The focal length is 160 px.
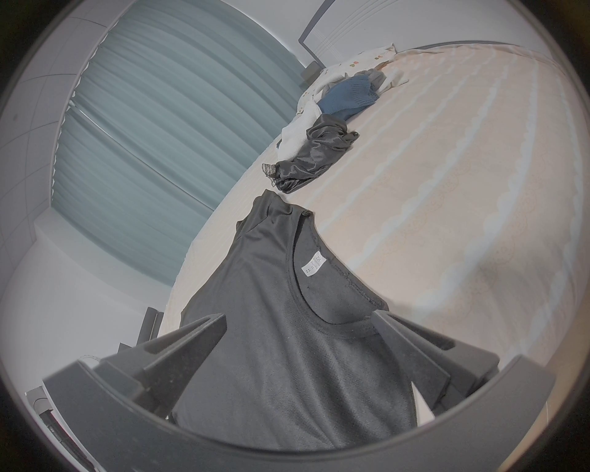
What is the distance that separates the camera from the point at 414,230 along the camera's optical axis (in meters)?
0.127

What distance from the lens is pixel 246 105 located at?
1.176 m

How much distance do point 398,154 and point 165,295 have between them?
2979mm

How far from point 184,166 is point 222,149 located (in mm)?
429

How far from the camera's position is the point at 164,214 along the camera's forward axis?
1.525m

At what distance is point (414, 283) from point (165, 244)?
2401 mm

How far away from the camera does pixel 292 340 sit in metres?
0.153

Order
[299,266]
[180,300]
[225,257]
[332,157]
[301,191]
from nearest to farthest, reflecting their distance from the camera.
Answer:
1. [299,266]
2. [332,157]
3. [301,191]
4. [225,257]
5. [180,300]

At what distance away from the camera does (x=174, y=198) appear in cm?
146.6

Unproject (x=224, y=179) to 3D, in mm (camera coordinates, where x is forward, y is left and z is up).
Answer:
(1517, 720, 578)

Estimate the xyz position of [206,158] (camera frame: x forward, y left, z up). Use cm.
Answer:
(135.3, 86.3, 75.8)

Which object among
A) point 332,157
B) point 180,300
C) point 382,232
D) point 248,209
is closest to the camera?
point 382,232

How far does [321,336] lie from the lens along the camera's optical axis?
135 mm

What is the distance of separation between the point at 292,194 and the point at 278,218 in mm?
74

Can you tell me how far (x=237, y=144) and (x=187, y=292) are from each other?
1.351 m

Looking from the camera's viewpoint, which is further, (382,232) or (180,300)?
(180,300)

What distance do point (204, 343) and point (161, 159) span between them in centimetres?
191.1

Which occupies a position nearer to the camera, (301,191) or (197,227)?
(301,191)

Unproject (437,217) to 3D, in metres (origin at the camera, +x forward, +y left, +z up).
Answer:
(0.115, -0.130, 0.017)

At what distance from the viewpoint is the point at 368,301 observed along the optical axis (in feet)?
0.409

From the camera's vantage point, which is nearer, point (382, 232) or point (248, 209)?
point (382, 232)

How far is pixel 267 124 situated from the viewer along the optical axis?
1321 millimetres

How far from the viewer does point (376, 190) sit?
183mm
